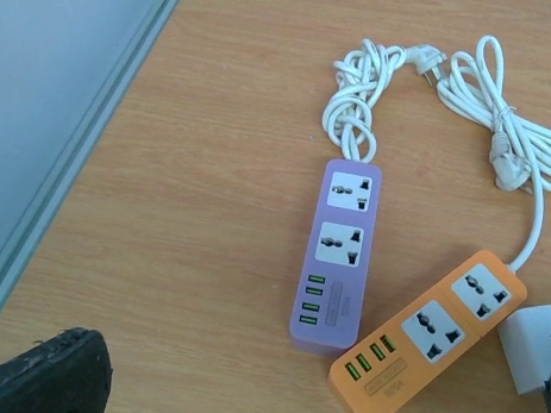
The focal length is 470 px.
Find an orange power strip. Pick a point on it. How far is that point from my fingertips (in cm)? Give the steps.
Where the fingertips would meet: pixel (325, 357), depth ≈ 9.5 cm
Orange power strip: pixel (375, 377), depth ≈ 31.1 cm
Ahead = object depth - fingertip depth = 31.1 - 9.5 = 21.6 cm
Right of the fingertips ≈ 3.5 cm
Down from the fingertips ≈ 9.0 cm
Total distance = √(ahead² + right² + down²) = √(21.6² + 3.5² + 9.0²) = 23.7 cm
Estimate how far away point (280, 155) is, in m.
0.444
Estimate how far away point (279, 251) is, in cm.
39.1
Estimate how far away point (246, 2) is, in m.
0.562
